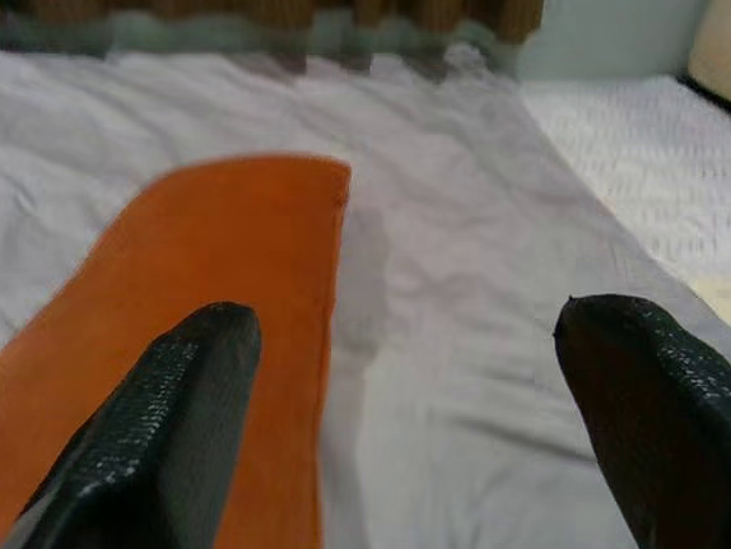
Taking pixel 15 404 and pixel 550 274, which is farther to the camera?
pixel 550 274

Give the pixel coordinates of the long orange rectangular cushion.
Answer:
[194,303]

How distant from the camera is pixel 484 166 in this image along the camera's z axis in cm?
71.8

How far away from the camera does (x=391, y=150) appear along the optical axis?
741 mm

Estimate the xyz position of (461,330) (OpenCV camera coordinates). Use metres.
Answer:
(0.086, 0.050, 0.460)

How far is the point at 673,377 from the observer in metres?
0.067

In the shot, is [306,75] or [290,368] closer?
[290,368]

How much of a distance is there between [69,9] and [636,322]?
1048 millimetres

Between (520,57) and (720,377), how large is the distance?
1103mm

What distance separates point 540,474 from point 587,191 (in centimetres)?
48.7

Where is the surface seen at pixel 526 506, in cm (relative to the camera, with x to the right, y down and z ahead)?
(9.8, 14.1, 30.7)

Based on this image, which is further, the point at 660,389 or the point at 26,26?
the point at 26,26

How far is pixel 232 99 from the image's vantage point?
844mm

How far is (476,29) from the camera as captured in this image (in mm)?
975

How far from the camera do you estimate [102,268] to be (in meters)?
0.367

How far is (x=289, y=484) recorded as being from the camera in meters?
0.241

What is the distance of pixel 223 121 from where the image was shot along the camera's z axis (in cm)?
78.9

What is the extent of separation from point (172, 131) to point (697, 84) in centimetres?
103.1
